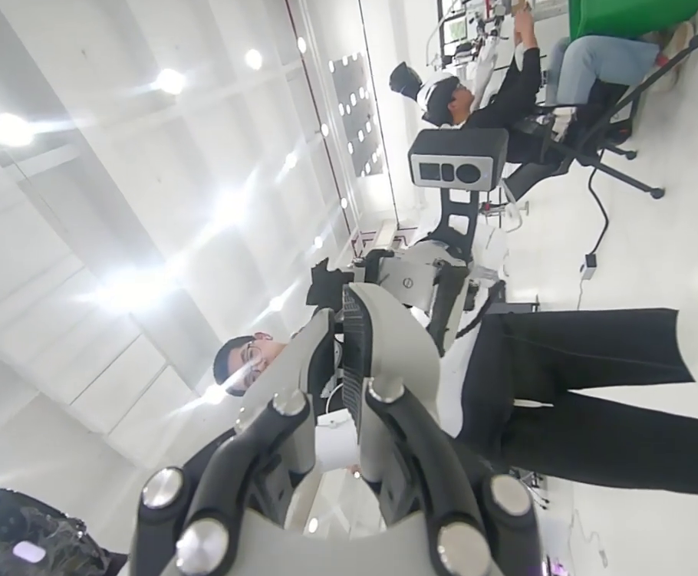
Operator: Could you estimate how far the point at 179,191 is from the camera? Use a full sentence.
Robot: The point at 179,191 is at a depth of 12.9 feet.
Operator: is the point at 386,124 behind the point at 134,297 depth-wise
(Y/N)
Robot: Y.
Operator: Which is further into the scene, the point at 162,376 or the point at 242,120? Use a full sentence.
Robot: Of the two, the point at 162,376 and the point at 242,120, the farther is the point at 242,120.
Operator: How far back from the lens is the point at 136,17? Use a full sentence.
Robot: The camera's distance to the point at 136,17 comes out to 11.8 feet.
Operator: Tell me the distance from the viewpoint to the point at 40,54. Use a full sentence.
Robot: The point at 40,54 sits 9.7 feet from the camera.
